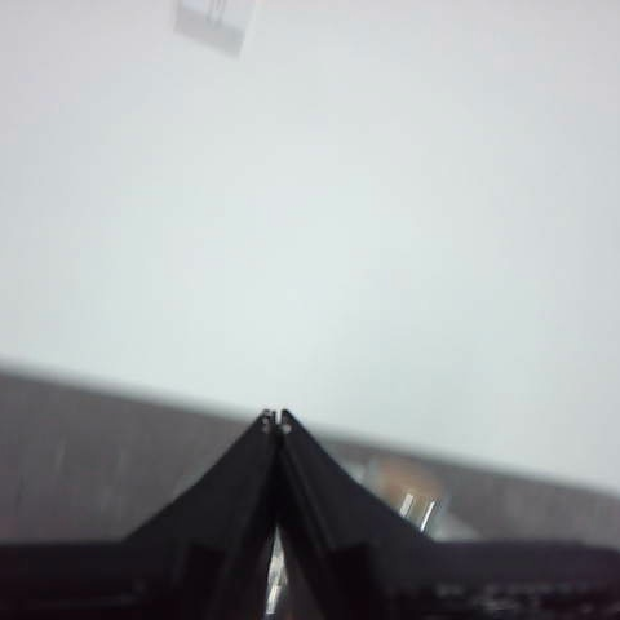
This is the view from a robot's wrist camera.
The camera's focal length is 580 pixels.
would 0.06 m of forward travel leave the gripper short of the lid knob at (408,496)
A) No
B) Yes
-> B
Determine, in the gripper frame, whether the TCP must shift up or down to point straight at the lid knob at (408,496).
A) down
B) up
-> A
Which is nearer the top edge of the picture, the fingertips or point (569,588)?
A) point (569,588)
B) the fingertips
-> B
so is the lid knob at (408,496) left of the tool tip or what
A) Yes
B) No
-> B
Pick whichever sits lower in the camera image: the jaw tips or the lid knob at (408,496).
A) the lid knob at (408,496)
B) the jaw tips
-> A
